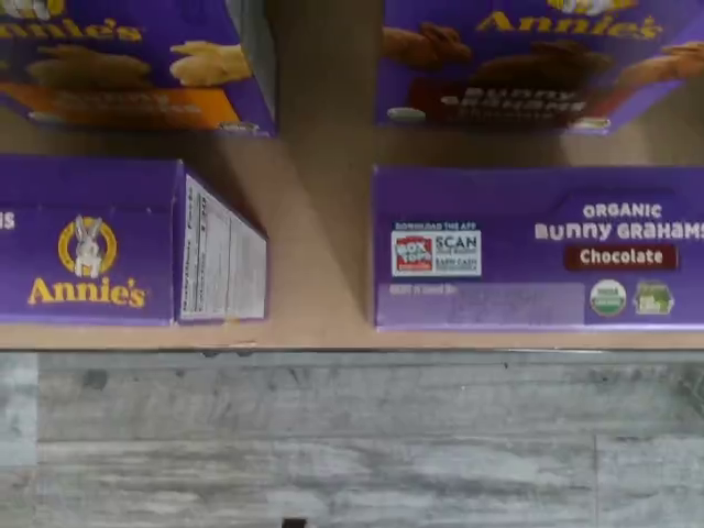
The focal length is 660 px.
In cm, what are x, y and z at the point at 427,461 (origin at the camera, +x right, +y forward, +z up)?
(4.4, 44.5, -12.4)

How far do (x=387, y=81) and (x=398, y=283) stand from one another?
6.29 inches

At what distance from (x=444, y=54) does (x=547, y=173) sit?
0.368ft

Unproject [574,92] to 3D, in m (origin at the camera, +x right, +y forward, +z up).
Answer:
(0.101, 0.315, 0.086)

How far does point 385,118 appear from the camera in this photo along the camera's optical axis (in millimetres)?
369

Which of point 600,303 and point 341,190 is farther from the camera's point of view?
point 341,190

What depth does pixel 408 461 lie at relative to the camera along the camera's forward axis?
0.445 meters

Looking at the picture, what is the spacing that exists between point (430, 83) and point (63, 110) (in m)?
0.187

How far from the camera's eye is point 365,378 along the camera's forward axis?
44.8 centimetres

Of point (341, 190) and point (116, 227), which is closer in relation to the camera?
point (116, 227)

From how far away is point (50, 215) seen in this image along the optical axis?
0.182m

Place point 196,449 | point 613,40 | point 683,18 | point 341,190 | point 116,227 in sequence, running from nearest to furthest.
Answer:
point 116,227 < point 683,18 < point 613,40 < point 341,190 < point 196,449

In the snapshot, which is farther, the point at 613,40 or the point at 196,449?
the point at 196,449

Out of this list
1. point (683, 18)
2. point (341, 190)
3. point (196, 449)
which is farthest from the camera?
point (196, 449)

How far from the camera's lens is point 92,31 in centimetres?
24.6

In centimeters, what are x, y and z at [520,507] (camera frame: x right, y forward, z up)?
(10.6, 44.3, -15.4)

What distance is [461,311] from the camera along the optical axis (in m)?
0.182

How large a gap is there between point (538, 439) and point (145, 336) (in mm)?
262

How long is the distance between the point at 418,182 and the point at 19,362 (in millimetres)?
368

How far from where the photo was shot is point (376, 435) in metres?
0.446

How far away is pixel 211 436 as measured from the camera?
445 mm

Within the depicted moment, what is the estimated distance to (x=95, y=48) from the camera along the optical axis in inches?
10.32

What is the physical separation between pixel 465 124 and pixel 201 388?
24.2 centimetres
